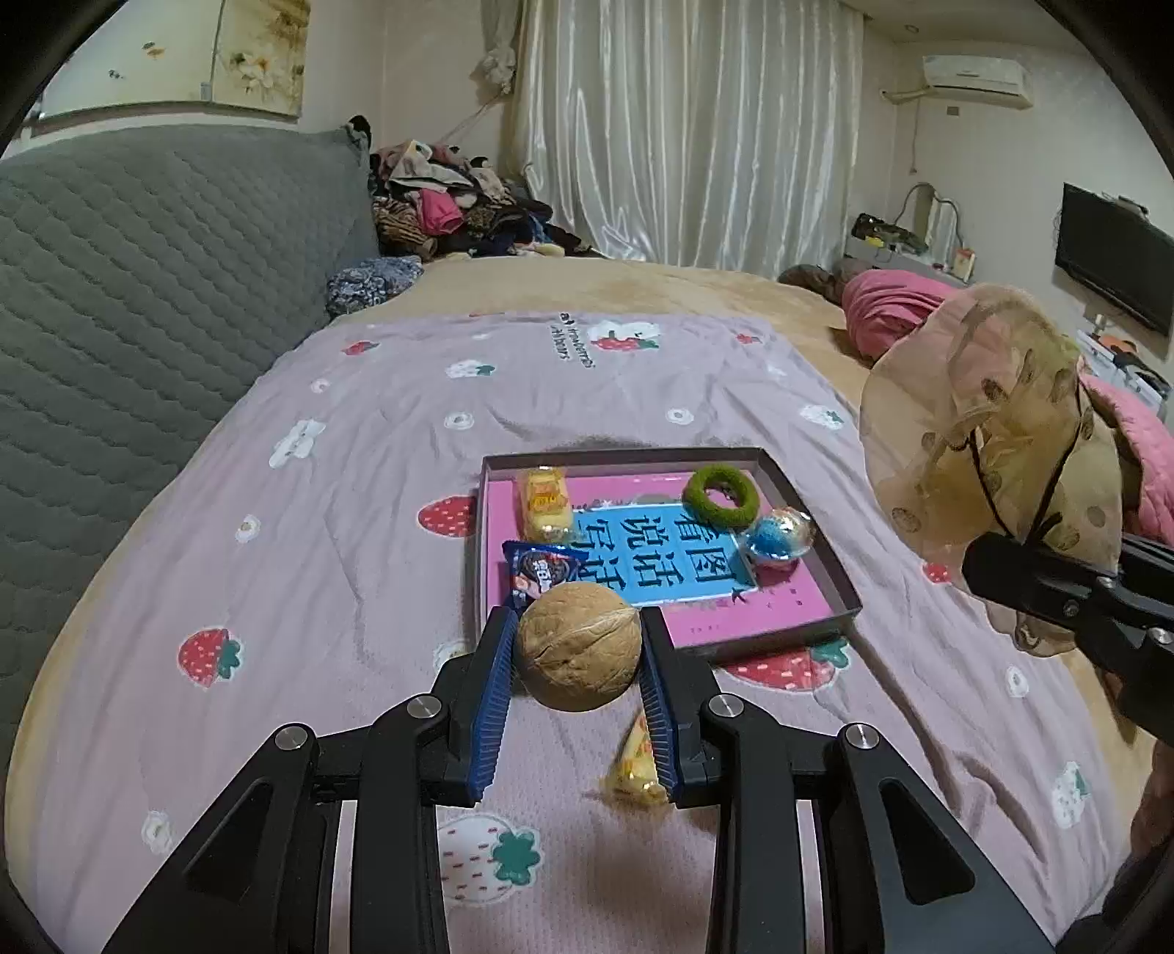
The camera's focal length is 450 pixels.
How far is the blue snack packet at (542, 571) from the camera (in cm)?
34.2
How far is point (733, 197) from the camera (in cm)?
213.3
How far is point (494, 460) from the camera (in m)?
0.442
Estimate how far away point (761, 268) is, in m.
2.454
